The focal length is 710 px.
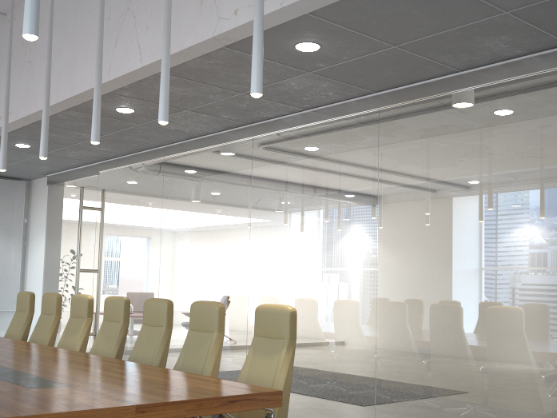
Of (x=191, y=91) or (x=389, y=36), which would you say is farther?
(x=191, y=91)

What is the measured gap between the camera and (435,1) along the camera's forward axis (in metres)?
4.86

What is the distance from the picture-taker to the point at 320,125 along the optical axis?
25.4ft

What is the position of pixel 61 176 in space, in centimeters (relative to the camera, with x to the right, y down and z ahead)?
(-386, -58, 1263)

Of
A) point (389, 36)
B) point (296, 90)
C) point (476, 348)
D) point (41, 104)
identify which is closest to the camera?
point (389, 36)

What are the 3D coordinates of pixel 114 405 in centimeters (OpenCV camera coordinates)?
(-86, 103, 369)

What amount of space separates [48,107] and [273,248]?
9.86 feet

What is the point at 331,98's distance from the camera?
738cm

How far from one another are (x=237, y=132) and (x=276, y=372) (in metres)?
4.21

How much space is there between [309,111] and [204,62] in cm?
186

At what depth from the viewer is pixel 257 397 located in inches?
168

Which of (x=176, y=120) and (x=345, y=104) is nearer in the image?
(x=345, y=104)

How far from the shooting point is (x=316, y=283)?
298 inches

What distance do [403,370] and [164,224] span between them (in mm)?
4560

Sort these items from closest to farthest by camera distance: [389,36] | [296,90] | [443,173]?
[389,36], [443,173], [296,90]

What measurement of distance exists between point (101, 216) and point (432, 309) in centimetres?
662

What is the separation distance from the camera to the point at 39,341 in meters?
8.30

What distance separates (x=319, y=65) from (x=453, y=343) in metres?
2.72

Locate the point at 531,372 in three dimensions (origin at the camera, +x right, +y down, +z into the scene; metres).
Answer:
(2.01, 1.31, 5.64)

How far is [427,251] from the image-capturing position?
6514 millimetres

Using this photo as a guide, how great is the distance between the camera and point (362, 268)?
23.3 feet

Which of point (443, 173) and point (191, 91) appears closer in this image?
point (443, 173)

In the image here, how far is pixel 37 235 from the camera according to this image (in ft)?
43.8
